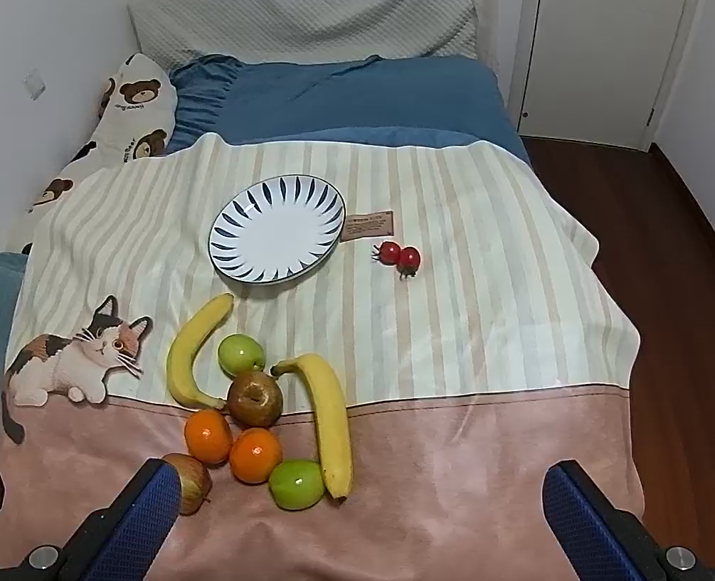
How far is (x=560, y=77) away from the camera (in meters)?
1.720

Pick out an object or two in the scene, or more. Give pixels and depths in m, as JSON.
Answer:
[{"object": "reddish apple", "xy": [192, 481], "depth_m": 0.410}]

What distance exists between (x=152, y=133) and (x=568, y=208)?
5.355 feet

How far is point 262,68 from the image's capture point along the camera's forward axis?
1617 millimetres

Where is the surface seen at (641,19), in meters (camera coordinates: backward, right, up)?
(-1.379, 1.247, 1.260)

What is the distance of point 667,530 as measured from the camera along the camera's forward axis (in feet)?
3.050

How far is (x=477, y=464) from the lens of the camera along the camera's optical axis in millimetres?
404

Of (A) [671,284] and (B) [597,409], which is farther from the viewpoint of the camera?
(A) [671,284]

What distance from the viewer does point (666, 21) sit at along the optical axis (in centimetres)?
134.3

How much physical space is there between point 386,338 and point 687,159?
2098 millimetres

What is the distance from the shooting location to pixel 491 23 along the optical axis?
4.892 ft

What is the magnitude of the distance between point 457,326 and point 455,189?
0.230 meters

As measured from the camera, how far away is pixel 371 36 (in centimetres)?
158.8

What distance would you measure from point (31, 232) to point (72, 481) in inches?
36.17

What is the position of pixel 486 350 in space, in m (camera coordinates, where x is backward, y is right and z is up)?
(-0.460, 0.140, -0.064)

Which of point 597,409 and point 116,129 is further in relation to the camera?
point 116,129

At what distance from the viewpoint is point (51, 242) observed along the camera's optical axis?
2.057ft

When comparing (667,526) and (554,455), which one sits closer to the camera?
(554,455)
